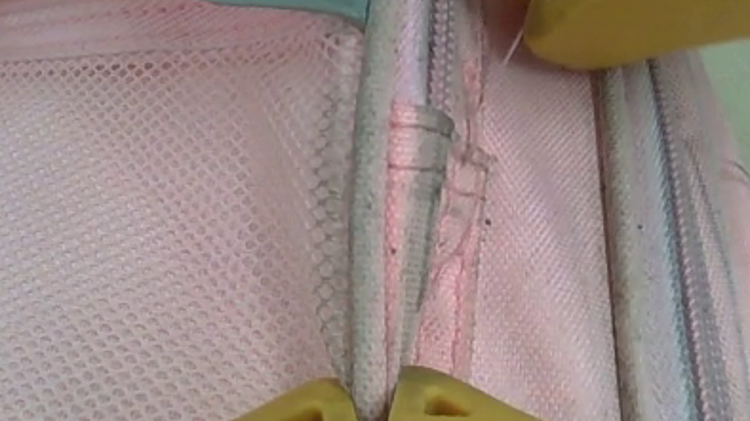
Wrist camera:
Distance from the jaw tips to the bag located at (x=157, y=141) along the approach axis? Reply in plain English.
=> To be level with the bag, the gripper must still advance 1.7 inches.
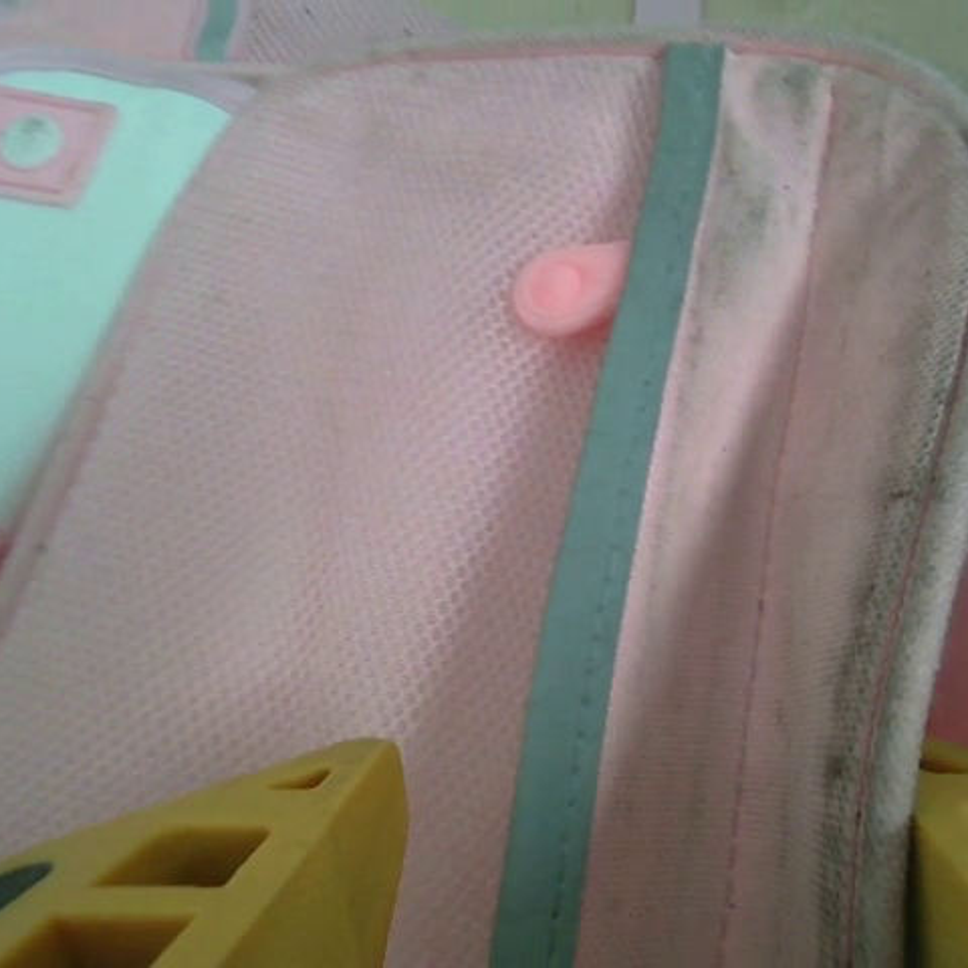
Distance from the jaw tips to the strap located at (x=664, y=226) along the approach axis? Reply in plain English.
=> To be level with the strap located at (x=664, y=226), the gripper must still advance 1.9 inches.
